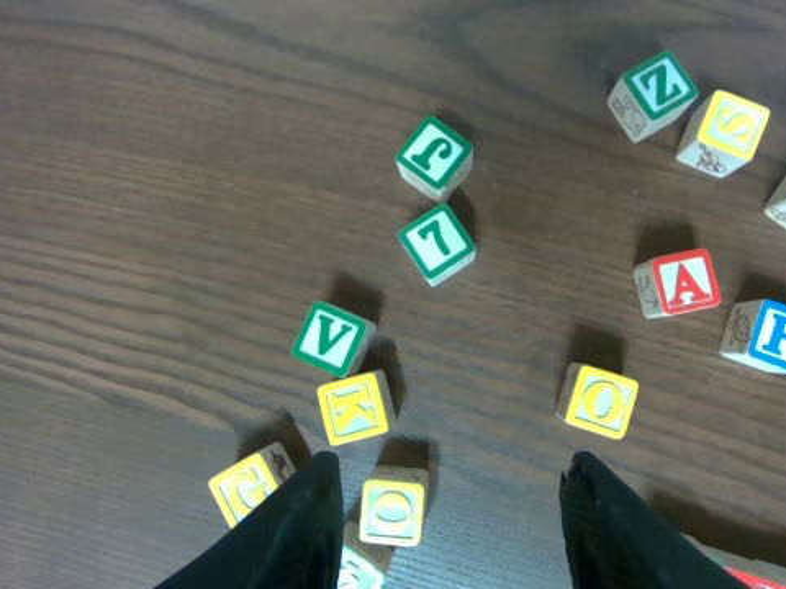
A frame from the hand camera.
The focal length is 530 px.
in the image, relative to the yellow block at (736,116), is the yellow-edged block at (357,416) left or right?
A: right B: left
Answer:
B
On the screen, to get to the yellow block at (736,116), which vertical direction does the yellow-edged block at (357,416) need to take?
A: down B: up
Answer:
B
